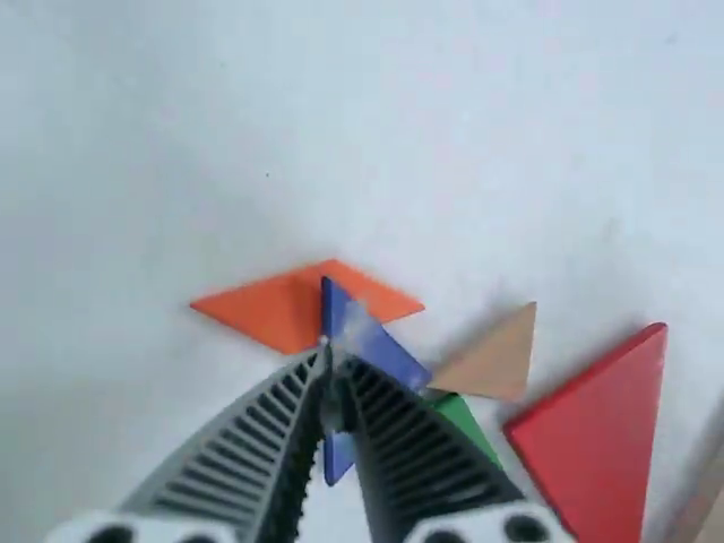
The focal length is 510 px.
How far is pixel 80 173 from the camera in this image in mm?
174

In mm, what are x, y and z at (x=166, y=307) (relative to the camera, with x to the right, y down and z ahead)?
(-65, 12, 171)

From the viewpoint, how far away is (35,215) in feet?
0.559

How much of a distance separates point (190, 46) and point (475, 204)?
0.380 feet

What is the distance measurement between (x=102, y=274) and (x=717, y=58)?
252 millimetres

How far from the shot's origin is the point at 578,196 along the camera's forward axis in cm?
19.3

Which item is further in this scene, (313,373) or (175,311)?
(175,311)

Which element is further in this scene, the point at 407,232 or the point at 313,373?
the point at 407,232

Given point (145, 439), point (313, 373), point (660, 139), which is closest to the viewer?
point (313, 373)

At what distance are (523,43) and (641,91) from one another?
51 mm

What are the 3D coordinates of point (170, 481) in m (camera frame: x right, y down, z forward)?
(-0.031, 0.034, 0.082)

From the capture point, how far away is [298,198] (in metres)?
0.180

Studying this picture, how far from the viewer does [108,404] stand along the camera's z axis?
164 millimetres

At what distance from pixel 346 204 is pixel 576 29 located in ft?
0.380

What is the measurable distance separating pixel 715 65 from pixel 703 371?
125 millimetres

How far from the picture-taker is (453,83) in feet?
0.632

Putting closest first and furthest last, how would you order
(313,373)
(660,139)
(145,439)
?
1. (313,373)
2. (145,439)
3. (660,139)

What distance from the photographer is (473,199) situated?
18.7 centimetres

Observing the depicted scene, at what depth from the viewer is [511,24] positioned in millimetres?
198

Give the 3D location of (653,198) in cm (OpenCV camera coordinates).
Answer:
(11.1, -2.8, 19.6)

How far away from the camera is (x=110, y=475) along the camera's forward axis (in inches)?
6.30

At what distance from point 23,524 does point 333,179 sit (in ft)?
0.482

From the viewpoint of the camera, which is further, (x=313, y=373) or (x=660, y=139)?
(x=660, y=139)
